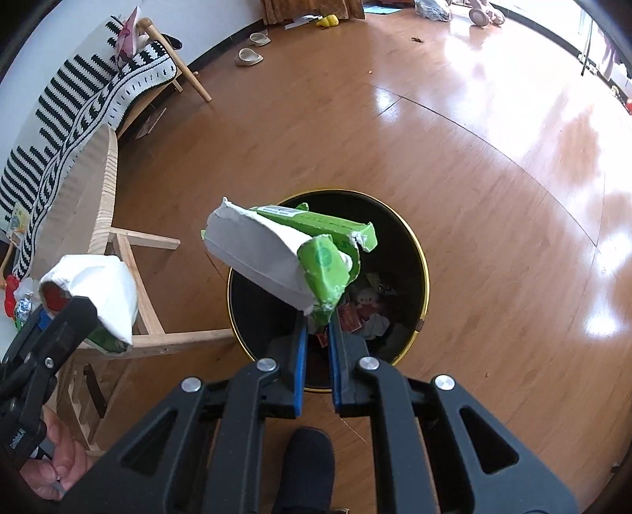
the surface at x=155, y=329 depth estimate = 36.2 cm
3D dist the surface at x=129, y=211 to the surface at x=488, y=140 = 145.7 cm
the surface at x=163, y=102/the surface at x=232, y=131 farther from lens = the surface at x=163, y=102
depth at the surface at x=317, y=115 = 70.6 cm
